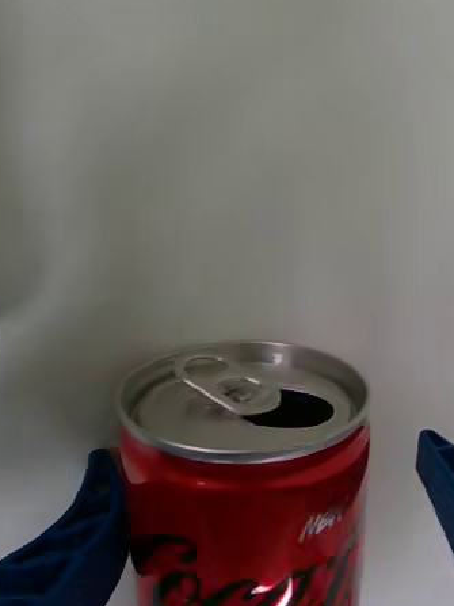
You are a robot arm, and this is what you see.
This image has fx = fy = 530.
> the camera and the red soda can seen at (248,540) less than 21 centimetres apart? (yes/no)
yes
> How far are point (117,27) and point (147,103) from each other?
1.6 centimetres
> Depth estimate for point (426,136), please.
13.6 centimetres
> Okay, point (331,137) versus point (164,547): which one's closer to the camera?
point (164,547)
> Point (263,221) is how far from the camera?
13.2 centimetres
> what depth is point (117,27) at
11.3 centimetres
